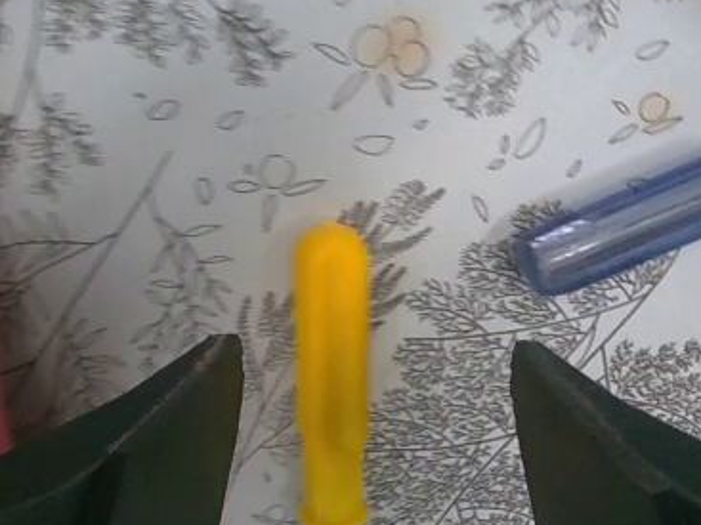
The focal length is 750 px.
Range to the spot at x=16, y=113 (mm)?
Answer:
171 mm from the camera.
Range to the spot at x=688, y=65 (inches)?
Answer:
Around 7.1 in.
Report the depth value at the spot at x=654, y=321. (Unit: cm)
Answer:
About 20.1 cm from the camera.
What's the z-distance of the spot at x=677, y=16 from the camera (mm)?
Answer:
176 mm from the camera.
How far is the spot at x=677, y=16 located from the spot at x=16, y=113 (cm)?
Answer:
About 15.6 cm apart.
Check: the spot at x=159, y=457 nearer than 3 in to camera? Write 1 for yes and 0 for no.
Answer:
0
